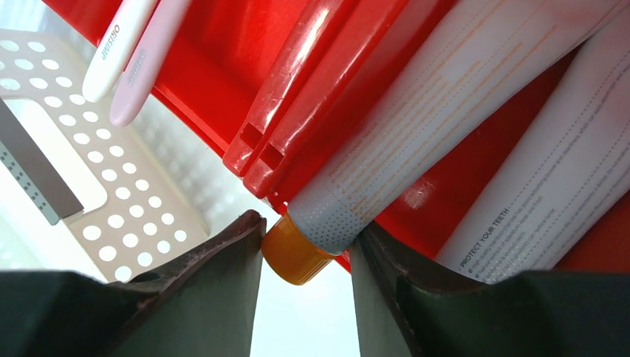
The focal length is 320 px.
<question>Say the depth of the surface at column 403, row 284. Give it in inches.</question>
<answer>approximately 2.7 in</answer>
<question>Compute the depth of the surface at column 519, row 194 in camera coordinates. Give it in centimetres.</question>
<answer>approximately 11.7 cm</answer>
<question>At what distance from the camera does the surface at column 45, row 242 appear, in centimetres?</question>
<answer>approximately 35.7 cm</answer>
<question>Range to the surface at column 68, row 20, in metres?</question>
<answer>approximately 0.143 m</answer>
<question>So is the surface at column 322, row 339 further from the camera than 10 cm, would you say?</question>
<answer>yes</answer>
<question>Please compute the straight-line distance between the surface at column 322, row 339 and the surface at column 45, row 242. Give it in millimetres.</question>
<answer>approximately 334 mm</answer>
